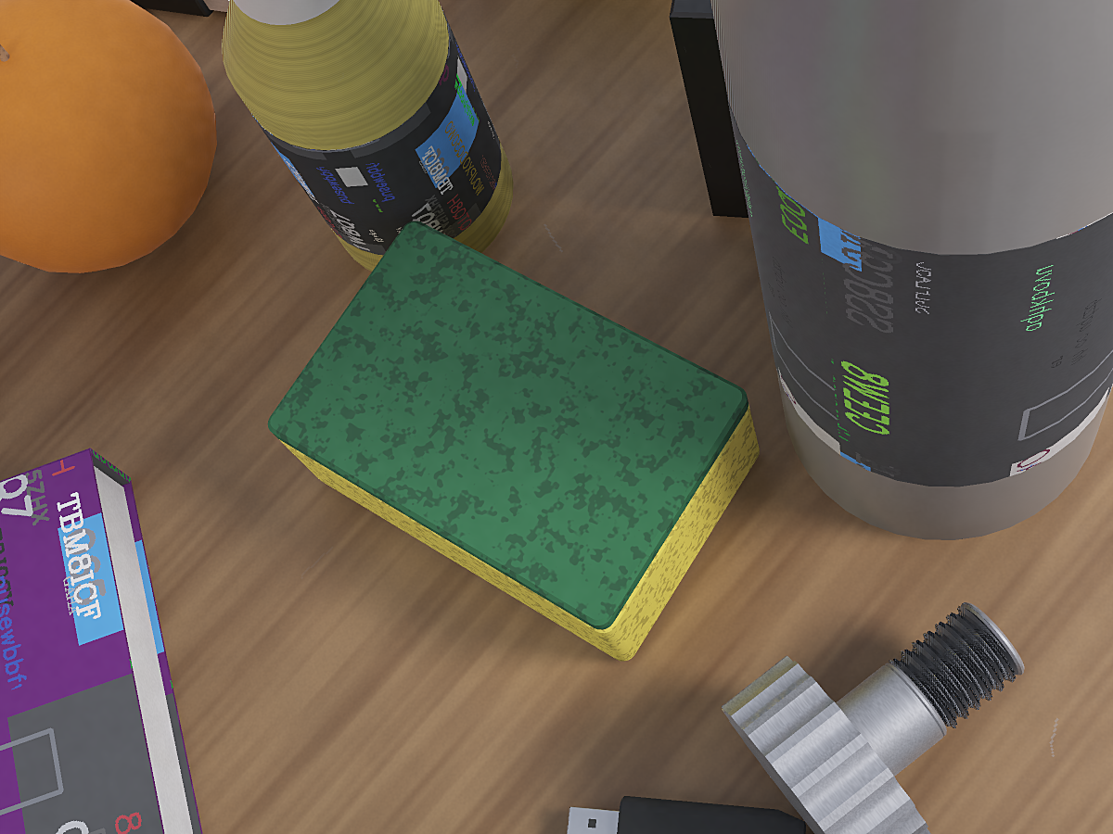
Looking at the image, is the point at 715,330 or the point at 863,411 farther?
the point at 715,330

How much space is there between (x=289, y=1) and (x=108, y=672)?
0.163 meters

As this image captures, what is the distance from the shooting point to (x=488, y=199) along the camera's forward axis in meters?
0.419

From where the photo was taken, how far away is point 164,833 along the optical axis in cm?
36.6

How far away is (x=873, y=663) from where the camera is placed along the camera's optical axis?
0.372 meters

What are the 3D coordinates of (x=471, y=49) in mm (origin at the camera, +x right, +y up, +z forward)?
(-24, 104, 456)

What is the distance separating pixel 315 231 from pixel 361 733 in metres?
0.141

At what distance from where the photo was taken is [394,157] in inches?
14.84

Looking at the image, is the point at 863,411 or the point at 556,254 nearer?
the point at 863,411

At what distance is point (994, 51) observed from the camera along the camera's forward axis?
0.659ft

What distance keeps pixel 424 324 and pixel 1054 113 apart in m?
0.201

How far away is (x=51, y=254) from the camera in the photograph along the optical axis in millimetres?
414

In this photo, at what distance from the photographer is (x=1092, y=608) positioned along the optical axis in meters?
0.367

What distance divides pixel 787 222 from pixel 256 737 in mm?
206

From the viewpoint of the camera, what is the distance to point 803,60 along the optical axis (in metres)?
0.214

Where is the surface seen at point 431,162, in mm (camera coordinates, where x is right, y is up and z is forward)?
(-30, 61, 387)

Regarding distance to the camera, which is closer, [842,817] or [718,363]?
[842,817]

